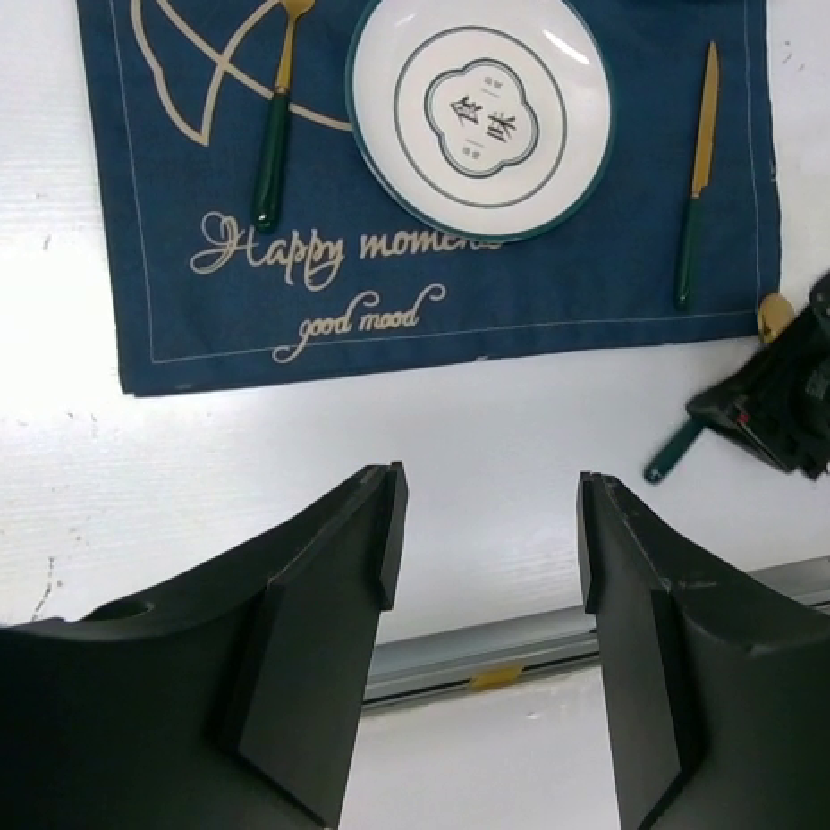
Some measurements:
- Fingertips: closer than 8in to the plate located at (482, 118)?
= no
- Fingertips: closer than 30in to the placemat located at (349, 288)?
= yes
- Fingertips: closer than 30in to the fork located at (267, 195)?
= yes
